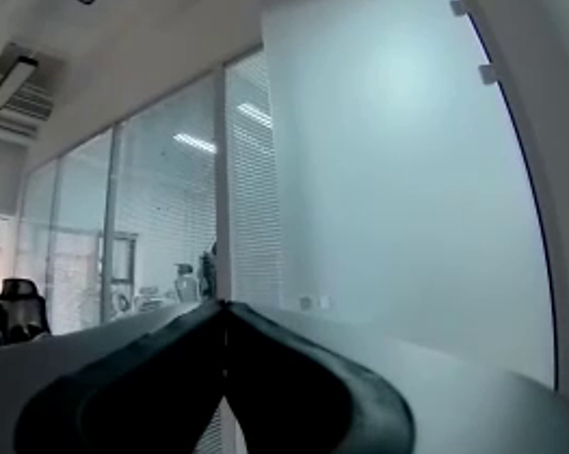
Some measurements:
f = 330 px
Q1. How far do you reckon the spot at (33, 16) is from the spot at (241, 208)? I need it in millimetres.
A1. about 3170 millimetres

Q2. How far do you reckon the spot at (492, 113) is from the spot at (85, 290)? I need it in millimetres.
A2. about 2861 millimetres

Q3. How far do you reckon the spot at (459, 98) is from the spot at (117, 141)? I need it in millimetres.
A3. about 2362 millimetres

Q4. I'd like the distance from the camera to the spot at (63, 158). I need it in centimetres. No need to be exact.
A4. about 288 centimetres

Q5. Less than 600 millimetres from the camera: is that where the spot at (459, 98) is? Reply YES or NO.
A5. NO

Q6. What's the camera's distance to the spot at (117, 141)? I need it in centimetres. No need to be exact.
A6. about 234 centimetres

